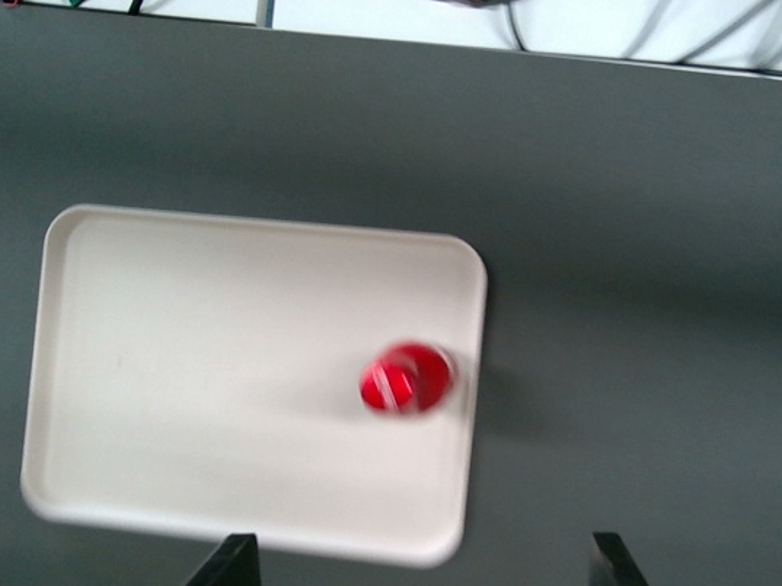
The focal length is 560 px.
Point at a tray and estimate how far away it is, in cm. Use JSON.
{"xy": [185, 365], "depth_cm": 47.2}
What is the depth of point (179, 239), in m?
0.473
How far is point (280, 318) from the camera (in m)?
0.468
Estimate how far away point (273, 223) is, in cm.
46.7
